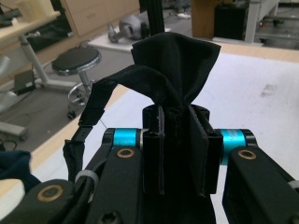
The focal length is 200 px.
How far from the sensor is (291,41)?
6.166ft

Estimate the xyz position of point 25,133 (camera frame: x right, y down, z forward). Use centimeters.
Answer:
(-86.7, 15.4, 143.5)

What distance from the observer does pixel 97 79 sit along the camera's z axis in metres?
1.93

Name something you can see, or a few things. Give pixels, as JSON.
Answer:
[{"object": "black strap", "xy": [91, 112]}]

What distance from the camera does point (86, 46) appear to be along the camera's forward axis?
101.51 inches

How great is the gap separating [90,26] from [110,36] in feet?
1.54

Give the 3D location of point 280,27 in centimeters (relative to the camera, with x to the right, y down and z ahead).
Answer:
(139.5, -89.9, 210.3)

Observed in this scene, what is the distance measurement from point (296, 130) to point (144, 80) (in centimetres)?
35.4

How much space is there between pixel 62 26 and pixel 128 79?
2.89 m

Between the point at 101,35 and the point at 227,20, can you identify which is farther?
the point at 101,35

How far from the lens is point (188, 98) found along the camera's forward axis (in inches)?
3.61

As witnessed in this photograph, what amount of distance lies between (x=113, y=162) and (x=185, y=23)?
9.713ft

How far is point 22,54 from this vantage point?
1679mm

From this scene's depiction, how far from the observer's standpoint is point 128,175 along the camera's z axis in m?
0.06

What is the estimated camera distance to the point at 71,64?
1.25 meters

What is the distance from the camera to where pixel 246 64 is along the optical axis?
20.33 inches

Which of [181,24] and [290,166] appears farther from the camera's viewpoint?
[181,24]
